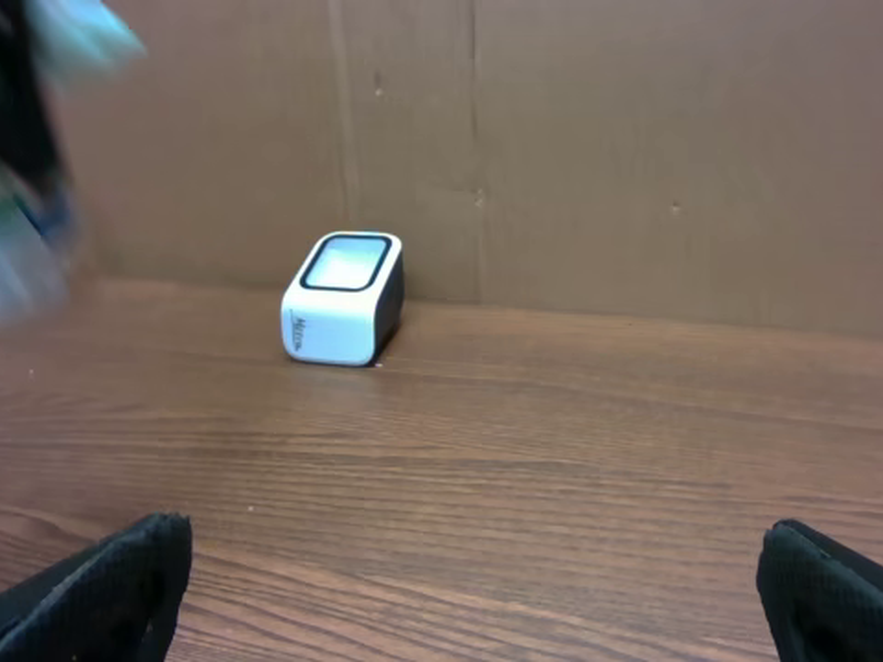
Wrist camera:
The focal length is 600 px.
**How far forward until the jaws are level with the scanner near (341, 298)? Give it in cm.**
Still 41.3 centimeters.

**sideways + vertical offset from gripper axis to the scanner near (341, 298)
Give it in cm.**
Move the gripper 12.1 centimeters to the left and 12.2 centimeters down.

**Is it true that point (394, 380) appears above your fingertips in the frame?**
Yes.

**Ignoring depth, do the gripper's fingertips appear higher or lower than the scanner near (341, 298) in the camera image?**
The gripper's fingertips are lower in the camera image.

